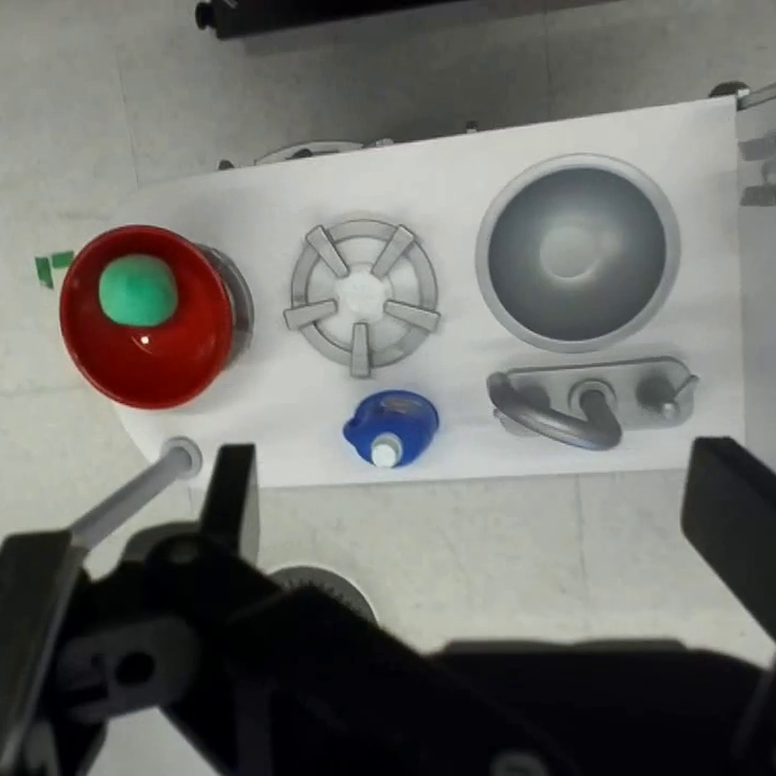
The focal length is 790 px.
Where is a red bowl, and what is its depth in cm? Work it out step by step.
Pixel: (153, 364)
Endpoints: (103, 233), (187, 400)
Apparent size = √((187 − 103)² + (400 − 233)²) = 187 px
Actual size ≈ 15.9 cm
Distance from the camera = focal length × actual size ÷ apparent size = 790 × 15.9 ÷ 187 = 67.2 cm
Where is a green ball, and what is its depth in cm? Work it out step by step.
Pixel: (139, 298)
Endpoints: (98, 291), (176, 291)
Apparent size = 176 − 98 = 78 px
Actual size ≈ 6.5 cm
Distance from the camera = focal length × actual size ÷ apparent size = 790 × 6.5 ÷ 78 = 65.8 cm
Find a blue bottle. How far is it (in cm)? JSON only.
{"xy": [392, 424], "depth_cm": 62.6}
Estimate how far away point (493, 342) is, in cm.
68.8
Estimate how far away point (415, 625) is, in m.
1.240
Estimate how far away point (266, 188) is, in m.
0.704
